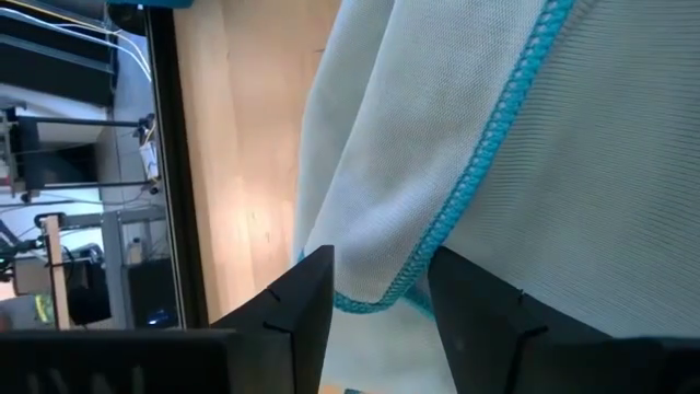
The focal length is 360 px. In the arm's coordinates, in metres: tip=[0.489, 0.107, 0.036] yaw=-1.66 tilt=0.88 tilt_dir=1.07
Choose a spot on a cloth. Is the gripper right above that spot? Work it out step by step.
Cloth: at (501, 137)
Going straight down, the gripper lands at: (385, 262)
Gap right in the image ≈ 0.029 m
Gap up in the image ≈ 0.036 m
Image right, in the arm's axes = (cos(yaw), sin(yaw)) = (cos(-1.66), sin(-1.66)) = (-0.089, -0.996)
Image up, in the arm's axes = (-sin(yaw), cos(yaw)) = (0.996, -0.089)
Move = gap right * image right + gap up * image up = 0.029 * (-0.089, -0.996) + 0.036 * (0.996, -0.089) = (0.033, -0.032) m
New position = tip + move = (0.489, 0.107) + (0.033, -0.032) = (0.522, 0.075) m
Length of the move = sqrt(0.033^2 + (-0.032)^2) = 0.046 m
Lined up (within 0.02 m)? 0.046 >= 0.02, so no
